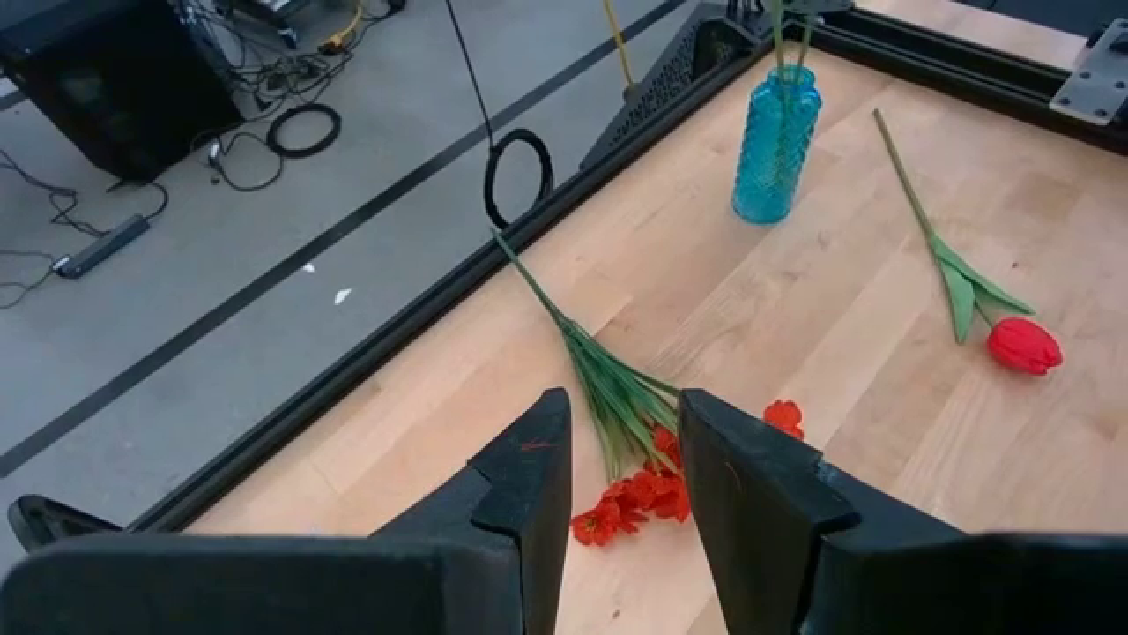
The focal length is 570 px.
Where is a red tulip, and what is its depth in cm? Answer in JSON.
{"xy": [1024, 350], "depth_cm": 40.8}
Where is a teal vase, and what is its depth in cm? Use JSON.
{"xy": [785, 104], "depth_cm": 44.5}
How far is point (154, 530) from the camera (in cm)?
40.7
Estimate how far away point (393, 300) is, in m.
1.684
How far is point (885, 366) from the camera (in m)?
0.439
